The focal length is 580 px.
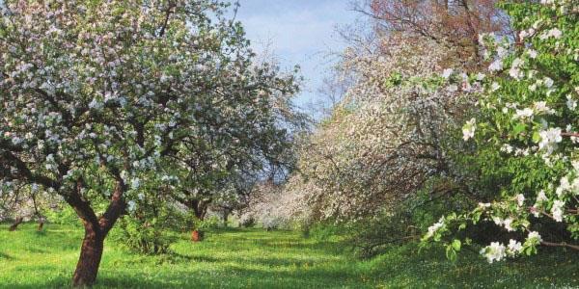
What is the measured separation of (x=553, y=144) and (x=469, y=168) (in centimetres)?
1333

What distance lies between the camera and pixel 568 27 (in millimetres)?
9109

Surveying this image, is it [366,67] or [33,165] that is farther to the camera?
[366,67]

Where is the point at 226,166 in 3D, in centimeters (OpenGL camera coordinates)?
(-181, -62, -1659)

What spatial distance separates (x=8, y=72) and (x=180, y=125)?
4.06m

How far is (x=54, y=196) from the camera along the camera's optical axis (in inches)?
531

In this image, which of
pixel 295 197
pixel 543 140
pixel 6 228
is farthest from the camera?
pixel 6 228

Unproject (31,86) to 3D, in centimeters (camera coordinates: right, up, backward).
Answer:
(-514, 116, -1152)

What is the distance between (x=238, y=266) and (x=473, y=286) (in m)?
11.1

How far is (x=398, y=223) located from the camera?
2177cm

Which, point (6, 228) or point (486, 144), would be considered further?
point (6, 228)

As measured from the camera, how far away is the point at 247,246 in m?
38.3

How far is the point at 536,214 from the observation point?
6188 mm

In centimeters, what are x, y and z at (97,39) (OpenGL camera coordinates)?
(-433, 237, -1307)

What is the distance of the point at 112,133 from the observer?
1274 cm

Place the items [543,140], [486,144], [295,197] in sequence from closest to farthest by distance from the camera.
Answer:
[543,140]
[486,144]
[295,197]

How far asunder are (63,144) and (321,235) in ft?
116

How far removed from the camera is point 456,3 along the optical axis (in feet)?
88.8

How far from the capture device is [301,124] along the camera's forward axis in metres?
32.7

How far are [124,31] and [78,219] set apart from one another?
13.1 meters

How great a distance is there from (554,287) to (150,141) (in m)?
10.3

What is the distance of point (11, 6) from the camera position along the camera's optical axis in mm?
12828
